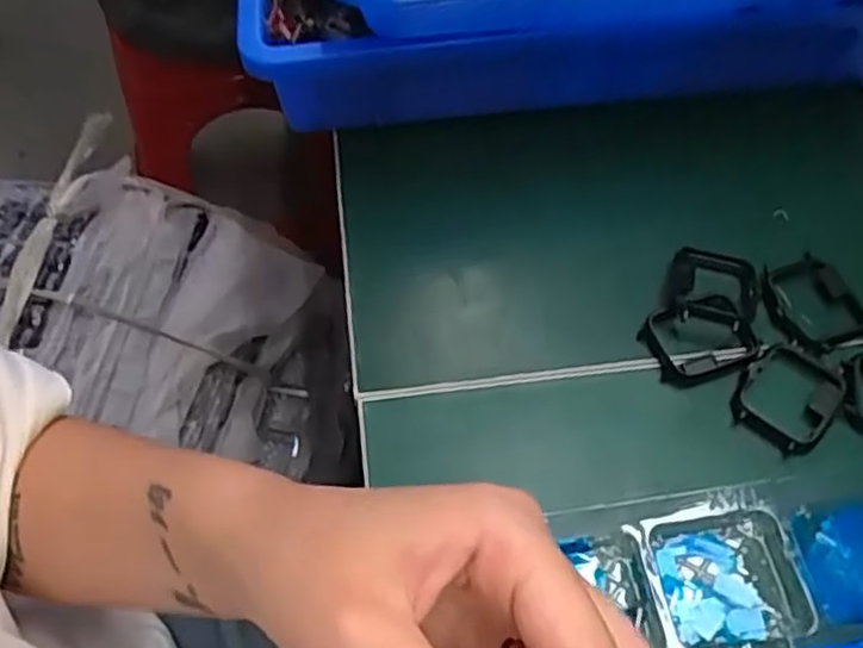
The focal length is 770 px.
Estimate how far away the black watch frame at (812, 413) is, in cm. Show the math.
Endpoints: (742, 369), (830, 425)
Physical span: about 4.4 cm
Span in the image = sqrt((830 - 742)^2 + (425 - 369)^2) = 104 px
Depth = focal length * physical span / span in the image = 770 * 4.4 / 104 = 32.6 cm
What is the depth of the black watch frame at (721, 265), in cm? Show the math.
Endpoints: (667, 274), (758, 294)
Physical span: about 4.2 cm
Span in the image = sqrt((758 - 667)^2 + (294 - 274)^2) = 93 px
Depth = focal length * physical span / span in the image = 770 * 4.2 / 93 = 34.8 cm
